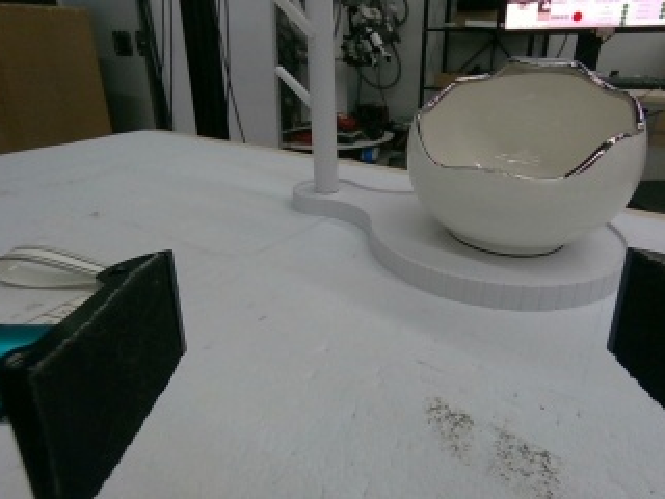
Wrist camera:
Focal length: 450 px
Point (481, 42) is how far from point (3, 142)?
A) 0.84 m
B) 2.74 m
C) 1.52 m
B
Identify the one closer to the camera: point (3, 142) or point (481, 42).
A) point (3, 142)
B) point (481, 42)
A
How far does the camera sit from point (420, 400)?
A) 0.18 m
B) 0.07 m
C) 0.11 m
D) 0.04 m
A
